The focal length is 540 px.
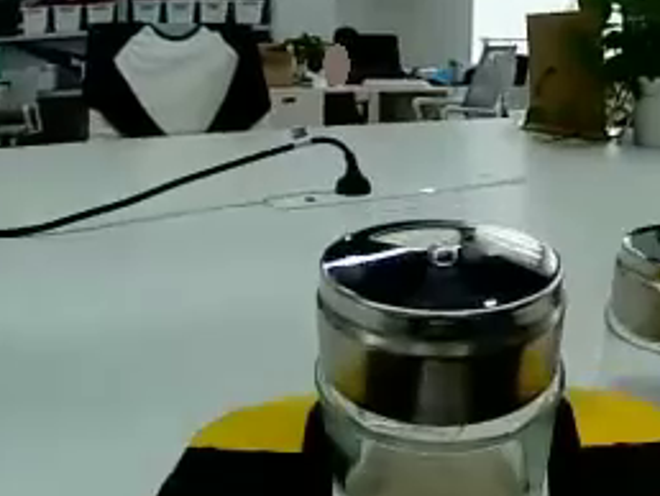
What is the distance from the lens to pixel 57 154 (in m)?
0.858

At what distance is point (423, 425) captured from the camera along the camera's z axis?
0.082 meters

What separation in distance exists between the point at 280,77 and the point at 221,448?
2.971m

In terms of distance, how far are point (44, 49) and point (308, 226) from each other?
5049 mm

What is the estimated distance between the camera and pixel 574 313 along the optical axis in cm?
27.5

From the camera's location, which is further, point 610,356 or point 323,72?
point 323,72

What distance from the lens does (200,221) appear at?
477mm

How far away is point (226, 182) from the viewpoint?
0.610 metres

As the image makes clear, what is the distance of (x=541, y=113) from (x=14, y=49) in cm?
502.1

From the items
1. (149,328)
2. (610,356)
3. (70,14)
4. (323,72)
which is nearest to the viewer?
(610,356)

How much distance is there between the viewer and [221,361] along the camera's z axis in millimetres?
252

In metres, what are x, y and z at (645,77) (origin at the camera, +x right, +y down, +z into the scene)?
(0.544, -0.287, 0.781)

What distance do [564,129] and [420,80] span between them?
2.457 meters

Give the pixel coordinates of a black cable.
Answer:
(29, 231)

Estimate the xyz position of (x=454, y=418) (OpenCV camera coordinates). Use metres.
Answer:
(0.018, 0.027, 0.080)

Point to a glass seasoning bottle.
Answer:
(436, 410)

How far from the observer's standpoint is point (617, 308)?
128mm

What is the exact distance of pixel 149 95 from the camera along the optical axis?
3.796ft
